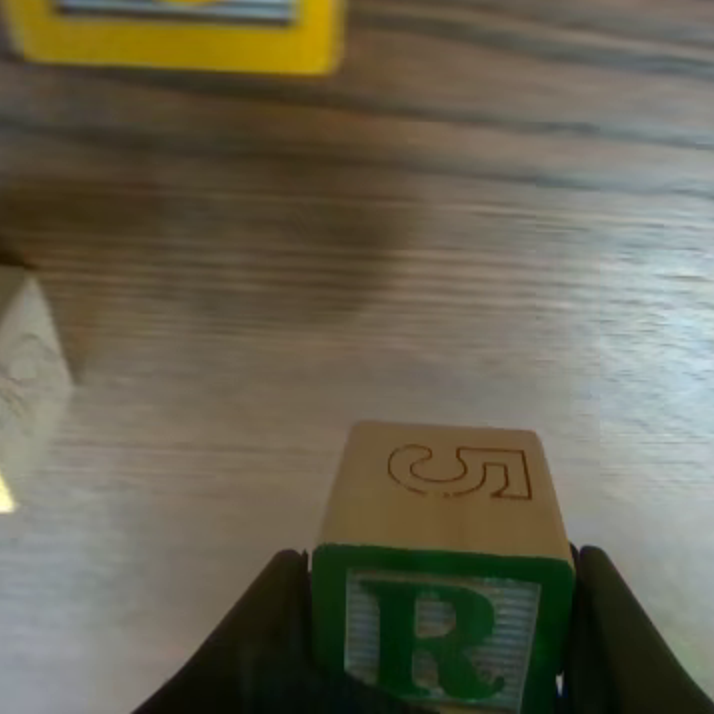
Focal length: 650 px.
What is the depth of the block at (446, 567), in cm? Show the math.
Physical size: about 3.1 cm
Edge pixels: (312, 560), (572, 574)
Size in pixels = sqrt((572 - 312)^2 + (574 - 560)^2) = 260 px
Depth = focal length * physical size / size in pixels = 650 * 3.1 / 260 = 7.8 cm
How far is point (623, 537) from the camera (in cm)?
17.7
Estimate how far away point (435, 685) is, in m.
0.082
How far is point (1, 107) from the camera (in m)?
0.094
